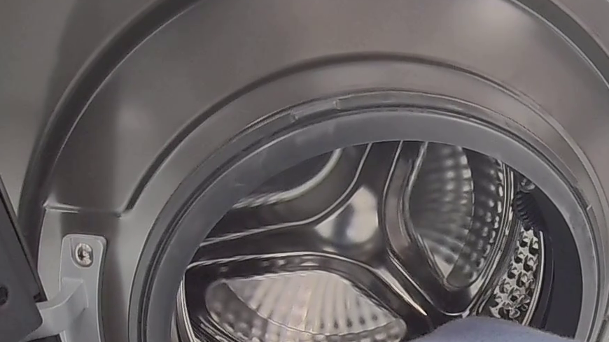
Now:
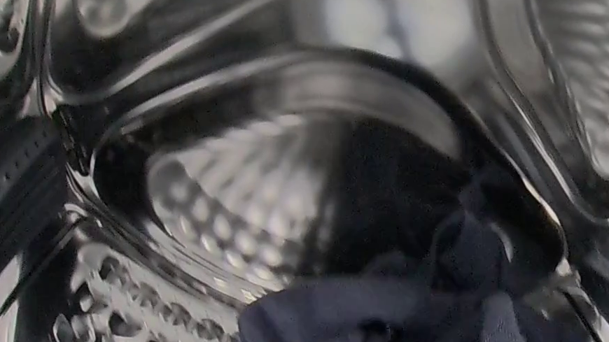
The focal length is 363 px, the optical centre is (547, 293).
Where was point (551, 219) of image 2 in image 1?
[421, 312]
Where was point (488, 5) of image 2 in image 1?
[386, 224]
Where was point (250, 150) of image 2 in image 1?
[270, 282]
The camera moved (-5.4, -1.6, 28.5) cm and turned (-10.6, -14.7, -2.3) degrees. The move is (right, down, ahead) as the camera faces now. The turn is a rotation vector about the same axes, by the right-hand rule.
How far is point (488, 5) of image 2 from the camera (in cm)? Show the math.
Match in image 1: (386, 224)
Lens distortion: too large to triangulate
Depth ≈ 17.1 cm
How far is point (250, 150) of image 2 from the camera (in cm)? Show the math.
Match in image 1: (270, 282)
Lens distortion: too large to triangulate
Depth ≈ 18.1 cm
